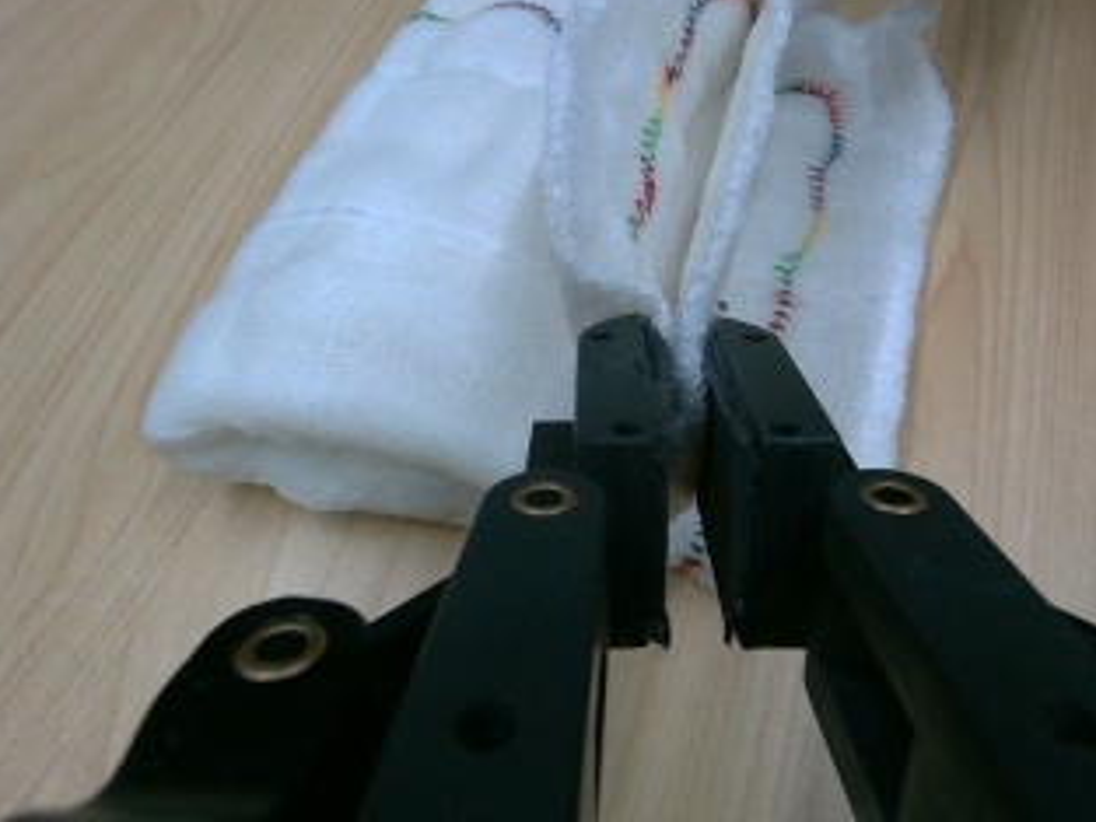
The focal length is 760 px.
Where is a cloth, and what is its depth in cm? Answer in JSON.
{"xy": [404, 299], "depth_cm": 13.9}
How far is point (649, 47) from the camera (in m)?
0.127
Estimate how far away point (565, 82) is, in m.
0.114
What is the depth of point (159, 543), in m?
0.149
